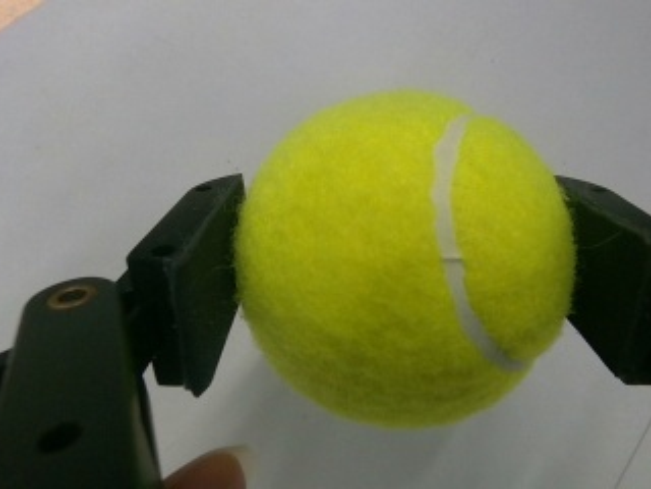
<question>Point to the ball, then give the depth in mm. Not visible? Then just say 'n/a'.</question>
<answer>column 403, row 253, 74 mm</answer>
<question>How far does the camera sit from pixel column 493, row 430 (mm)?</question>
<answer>151 mm</answer>
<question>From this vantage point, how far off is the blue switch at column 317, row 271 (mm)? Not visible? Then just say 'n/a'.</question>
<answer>n/a</answer>
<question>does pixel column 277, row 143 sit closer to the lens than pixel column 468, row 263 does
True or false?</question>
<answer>false</answer>
